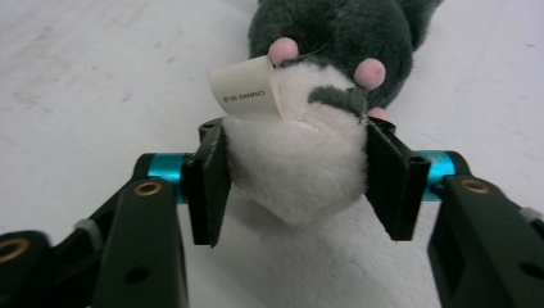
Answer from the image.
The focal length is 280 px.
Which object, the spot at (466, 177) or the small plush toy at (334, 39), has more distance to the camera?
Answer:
The small plush toy at (334, 39) is deeper.
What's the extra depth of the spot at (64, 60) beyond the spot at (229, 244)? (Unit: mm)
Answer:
Just about 43 mm.
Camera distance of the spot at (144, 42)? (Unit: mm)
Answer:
Roughly 165 mm from the viewpoint.
